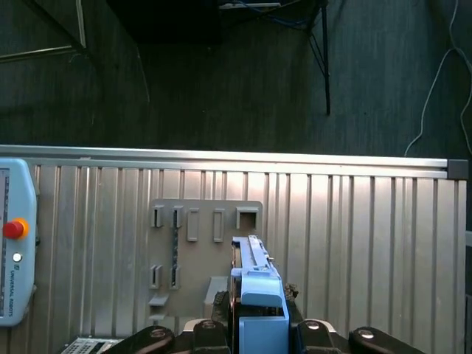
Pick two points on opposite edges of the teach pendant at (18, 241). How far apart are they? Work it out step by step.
Real size ≈ 28.8 cm
Edges: (18, 158), (18, 323)
Apparent size = 323 - 158 = 165 px
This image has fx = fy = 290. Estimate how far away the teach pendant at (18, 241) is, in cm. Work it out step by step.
Distance from the camera = focal length · real size / apparent size = 290 · 28.8 / 165 = 50.6 cm
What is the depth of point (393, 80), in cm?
136.2
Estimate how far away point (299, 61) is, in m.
1.367
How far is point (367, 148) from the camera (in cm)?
135.1
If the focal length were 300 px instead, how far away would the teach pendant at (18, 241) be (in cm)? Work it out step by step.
Distance from the camera = focal length · real size / apparent size = 300 · 28.8 / 165 = 52.4 cm
